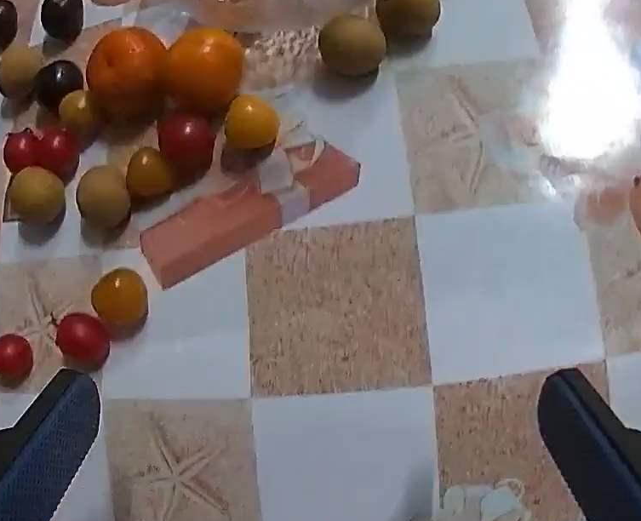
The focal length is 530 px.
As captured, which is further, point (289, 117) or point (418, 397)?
point (289, 117)

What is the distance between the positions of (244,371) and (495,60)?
0.532 feet

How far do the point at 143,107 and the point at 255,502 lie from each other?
170 mm

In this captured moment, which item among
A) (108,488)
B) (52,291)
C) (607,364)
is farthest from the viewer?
(52,291)

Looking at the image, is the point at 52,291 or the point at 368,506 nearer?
the point at 368,506

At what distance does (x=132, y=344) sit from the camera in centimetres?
20.3

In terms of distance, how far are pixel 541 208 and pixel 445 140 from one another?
46 millimetres

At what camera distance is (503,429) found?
0.17 meters

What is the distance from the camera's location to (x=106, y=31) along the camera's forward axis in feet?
0.79

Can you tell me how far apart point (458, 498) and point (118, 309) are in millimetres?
145

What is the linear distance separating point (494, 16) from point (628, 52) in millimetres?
64

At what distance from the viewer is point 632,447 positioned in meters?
0.07

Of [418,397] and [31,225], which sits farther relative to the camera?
[31,225]

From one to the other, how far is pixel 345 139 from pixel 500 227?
0.231 ft

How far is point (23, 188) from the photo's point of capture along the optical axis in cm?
20.3

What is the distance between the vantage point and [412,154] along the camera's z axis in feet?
0.65

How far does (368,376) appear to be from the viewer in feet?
0.61

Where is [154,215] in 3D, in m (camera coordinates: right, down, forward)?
(-0.070, -0.018, 0.213)

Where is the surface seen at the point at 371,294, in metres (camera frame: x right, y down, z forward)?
(0.019, 0.013, 0.192)

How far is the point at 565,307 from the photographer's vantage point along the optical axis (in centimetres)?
17.8

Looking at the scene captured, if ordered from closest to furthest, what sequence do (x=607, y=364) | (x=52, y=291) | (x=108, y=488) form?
1. (x=607, y=364)
2. (x=108, y=488)
3. (x=52, y=291)

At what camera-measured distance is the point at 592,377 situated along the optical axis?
0.563ft

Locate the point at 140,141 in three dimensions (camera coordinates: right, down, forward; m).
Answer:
(-0.081, -0.053, 0.222)
